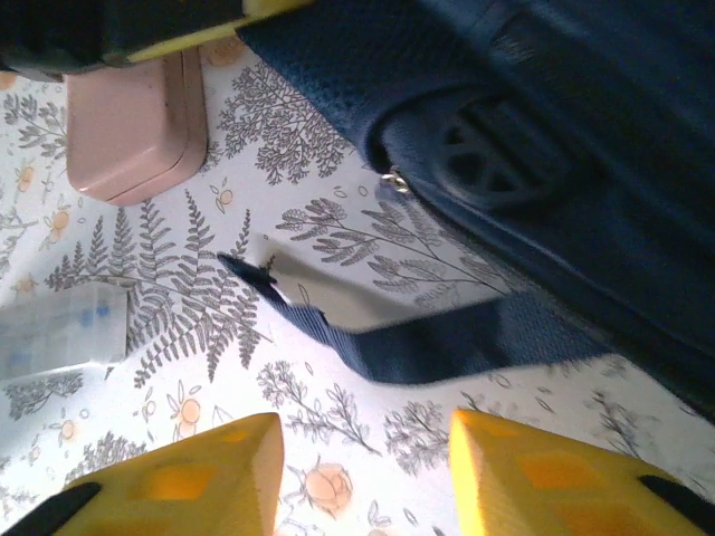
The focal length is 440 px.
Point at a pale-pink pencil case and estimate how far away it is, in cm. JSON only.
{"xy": [135, 127], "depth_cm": 20.4}
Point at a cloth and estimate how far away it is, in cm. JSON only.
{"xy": [363, 429], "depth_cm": 15.9}
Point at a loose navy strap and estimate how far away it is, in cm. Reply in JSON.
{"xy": [447, 341], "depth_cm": 14.9}
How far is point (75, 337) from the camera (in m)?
0.207
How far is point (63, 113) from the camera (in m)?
0.285
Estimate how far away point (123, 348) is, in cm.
20.8
